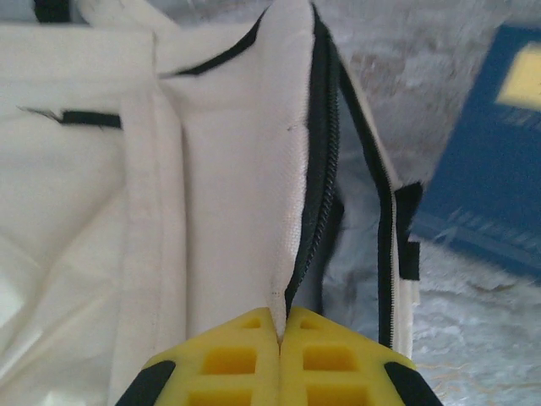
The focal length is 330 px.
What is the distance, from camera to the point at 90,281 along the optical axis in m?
0.216

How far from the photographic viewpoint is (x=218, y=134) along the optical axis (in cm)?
25.0

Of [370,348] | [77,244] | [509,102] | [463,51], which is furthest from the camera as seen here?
[463,51]

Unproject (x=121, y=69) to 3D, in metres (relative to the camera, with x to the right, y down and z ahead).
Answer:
(-0.118, -0.102, 0.252)

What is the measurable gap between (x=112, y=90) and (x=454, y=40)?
305mm

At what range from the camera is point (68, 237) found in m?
0.222

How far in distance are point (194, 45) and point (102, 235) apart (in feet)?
0.536

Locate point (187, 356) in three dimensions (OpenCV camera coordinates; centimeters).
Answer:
(-1.7, 3.0, 6.5)

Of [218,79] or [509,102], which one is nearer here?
[509,102]

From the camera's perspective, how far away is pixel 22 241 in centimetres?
21.5

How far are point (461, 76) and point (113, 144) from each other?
302 mm

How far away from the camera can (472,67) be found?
30.3 centimetres

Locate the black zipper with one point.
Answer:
[321, 169]

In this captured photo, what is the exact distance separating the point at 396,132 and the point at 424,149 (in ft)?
0.091

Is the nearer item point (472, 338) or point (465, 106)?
point (465, 106)

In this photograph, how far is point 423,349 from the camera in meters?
0.250

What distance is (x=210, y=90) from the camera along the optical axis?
0.255 m

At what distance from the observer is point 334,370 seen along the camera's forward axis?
0.234 ft
